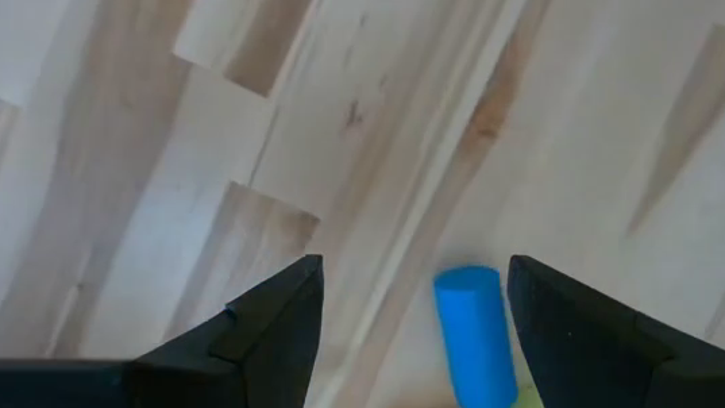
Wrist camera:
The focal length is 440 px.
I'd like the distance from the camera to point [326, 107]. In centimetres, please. About 20.5 cm.
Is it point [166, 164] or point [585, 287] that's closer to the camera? Point [585, 287], I think.
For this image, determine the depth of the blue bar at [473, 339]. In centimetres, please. About 20.4 cm from the camera.
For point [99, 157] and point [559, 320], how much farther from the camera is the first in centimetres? Just about 11.9 cm.
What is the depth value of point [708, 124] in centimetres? 22.0 cm or so.
